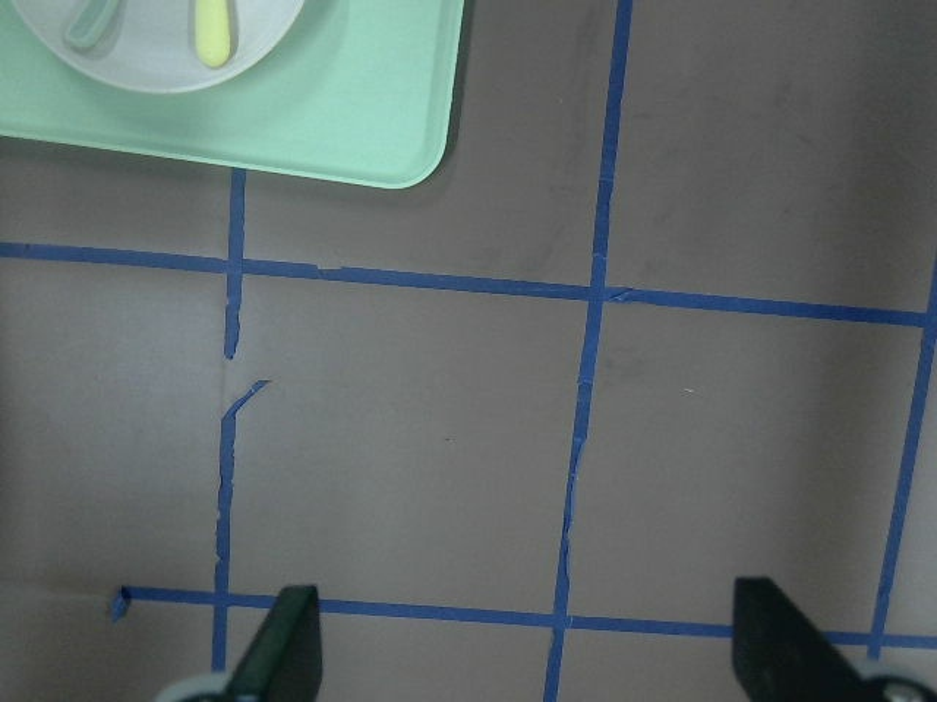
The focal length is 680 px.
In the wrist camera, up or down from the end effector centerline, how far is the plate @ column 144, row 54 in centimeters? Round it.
up by 22

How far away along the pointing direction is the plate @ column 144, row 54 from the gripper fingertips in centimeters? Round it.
30

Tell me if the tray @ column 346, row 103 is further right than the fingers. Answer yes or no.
No

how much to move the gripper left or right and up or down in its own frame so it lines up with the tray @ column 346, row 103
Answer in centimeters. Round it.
left by 10; up by 19

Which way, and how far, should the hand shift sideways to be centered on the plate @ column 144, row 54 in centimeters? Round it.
left by 23

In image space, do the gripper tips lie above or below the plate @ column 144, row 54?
Below

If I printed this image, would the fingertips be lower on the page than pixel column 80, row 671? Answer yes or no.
No

